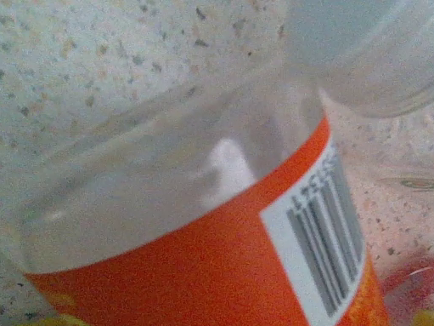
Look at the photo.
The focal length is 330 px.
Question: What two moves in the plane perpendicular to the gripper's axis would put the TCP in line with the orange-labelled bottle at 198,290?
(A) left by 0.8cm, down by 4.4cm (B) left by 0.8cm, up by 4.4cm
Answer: B

